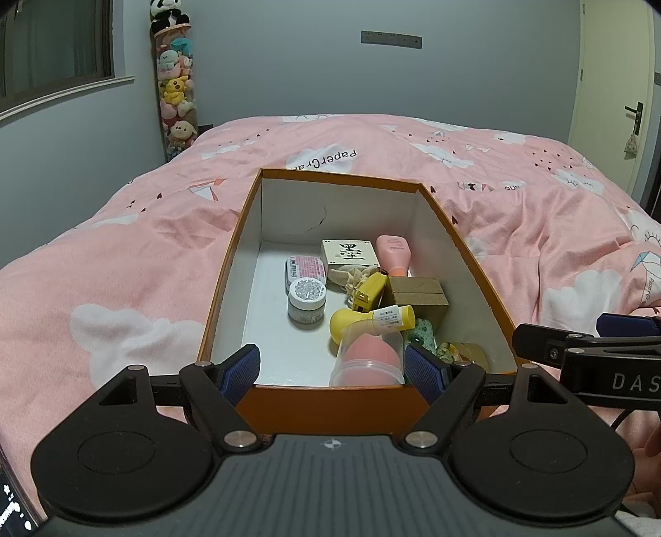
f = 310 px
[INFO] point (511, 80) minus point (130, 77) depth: 16.8 inches
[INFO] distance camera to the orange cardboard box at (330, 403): 6.2 inches
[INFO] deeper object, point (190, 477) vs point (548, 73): point (548, 73)
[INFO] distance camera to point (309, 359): 11.2 inches
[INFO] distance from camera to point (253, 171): 25.8 inches
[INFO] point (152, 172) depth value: 25.7 inches
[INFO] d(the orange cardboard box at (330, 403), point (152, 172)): 29.3 inches
